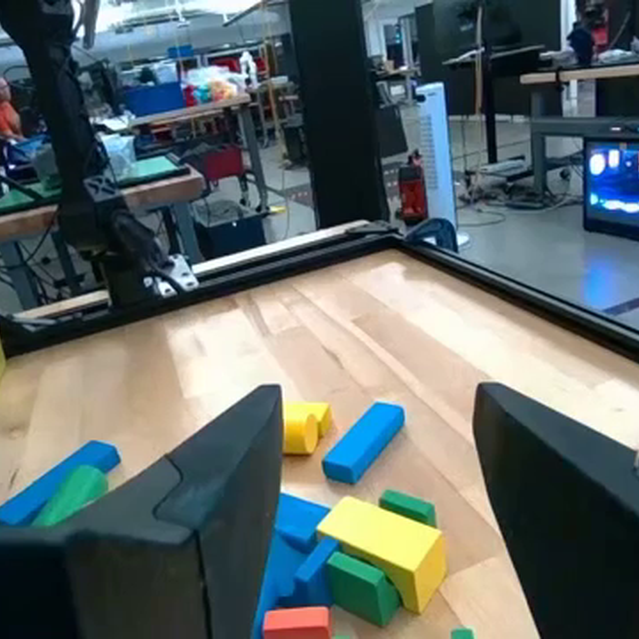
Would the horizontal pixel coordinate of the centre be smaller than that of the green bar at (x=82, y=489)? no
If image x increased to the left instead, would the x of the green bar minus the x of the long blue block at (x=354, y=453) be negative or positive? positive
